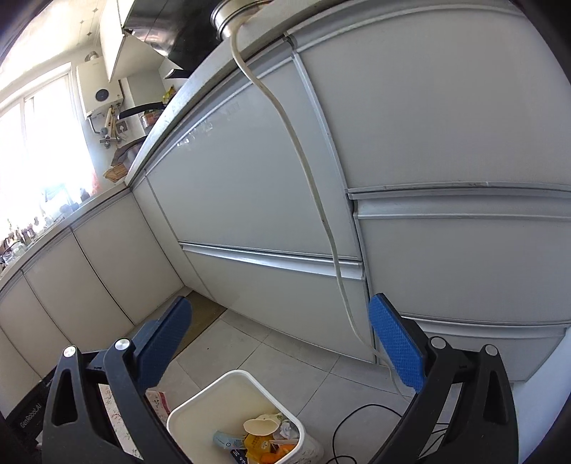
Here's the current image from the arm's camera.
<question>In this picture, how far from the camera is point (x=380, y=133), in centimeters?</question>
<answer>19.9</answer>
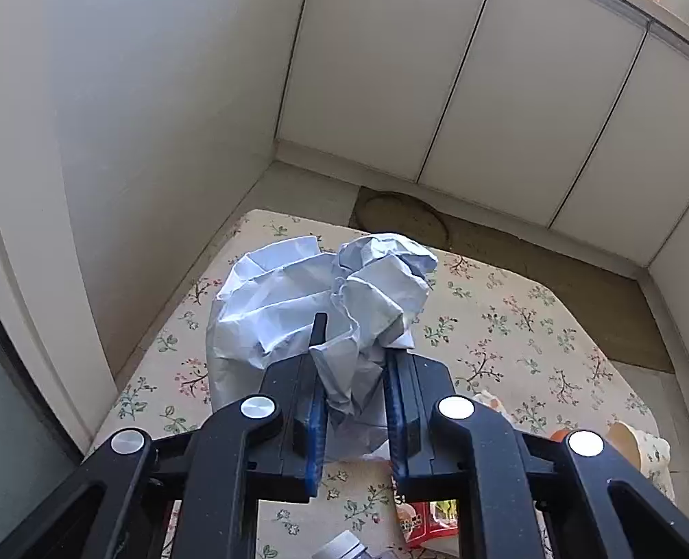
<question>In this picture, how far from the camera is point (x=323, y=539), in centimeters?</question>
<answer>29.0</answer>
